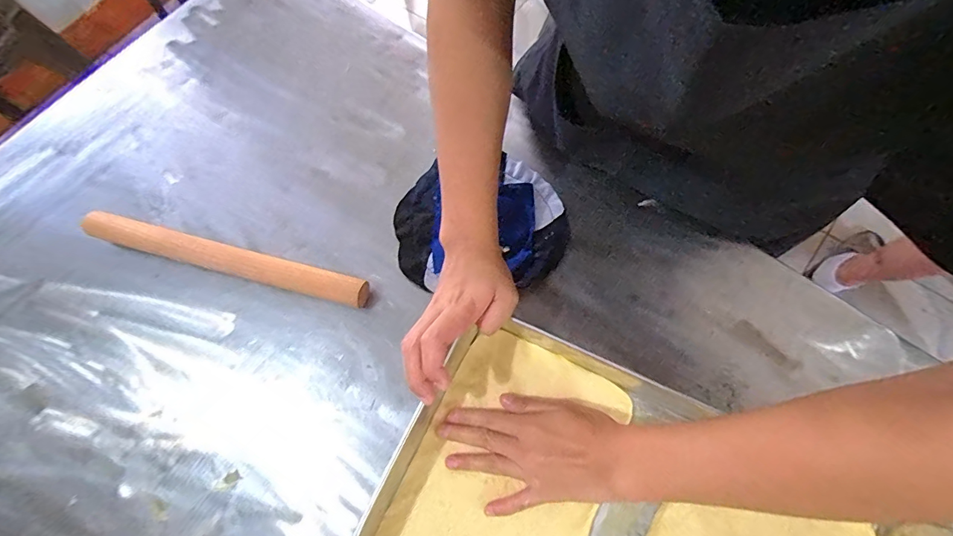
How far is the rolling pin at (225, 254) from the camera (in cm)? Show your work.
Endpoints: (81, 221), (369, 295)
Physical size ≈ 30.3 cm
Apparent size = √((369 − 81)² + (295 − 221)²) = 297 px
Focal length ≈ 430 px
Distance = focal length × physical size ÷ apparent size = 430 × 30.3 ÷ 297 = 43.9 cm
